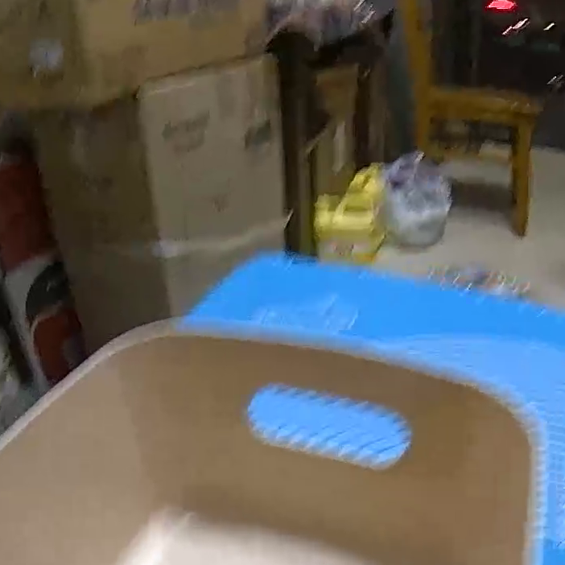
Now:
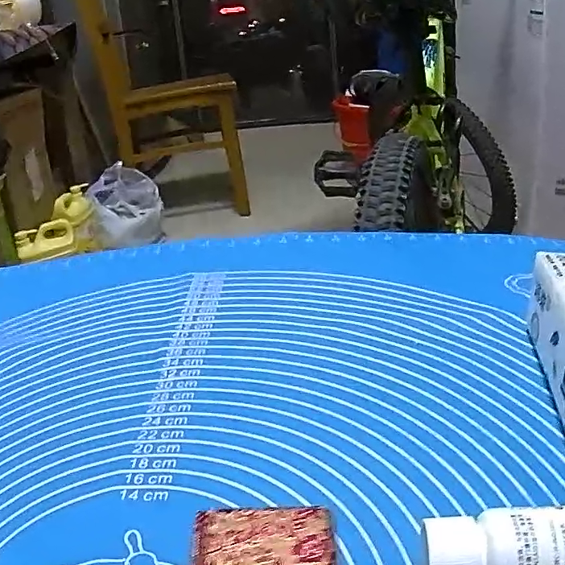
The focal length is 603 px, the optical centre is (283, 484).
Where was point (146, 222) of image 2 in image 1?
[432, 220]
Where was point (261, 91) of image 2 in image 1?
[543, 110]
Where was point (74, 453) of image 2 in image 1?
hidden
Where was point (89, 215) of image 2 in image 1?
[382, 197]
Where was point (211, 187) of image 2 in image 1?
[491, 196]
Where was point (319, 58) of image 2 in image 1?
out of view
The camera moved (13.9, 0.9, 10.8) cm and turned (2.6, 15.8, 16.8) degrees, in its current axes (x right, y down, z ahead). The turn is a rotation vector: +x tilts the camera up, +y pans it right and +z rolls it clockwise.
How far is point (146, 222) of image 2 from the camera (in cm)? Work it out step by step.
Match in image 1: (432, 220)
Lens distortion: too large to triangulate
Depth ~ 153.4 cm
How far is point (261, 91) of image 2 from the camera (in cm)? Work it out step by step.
Match in image 1: (543, 110)
Lens distortion: too large to triangulate
Depth ~ 253.6 cm
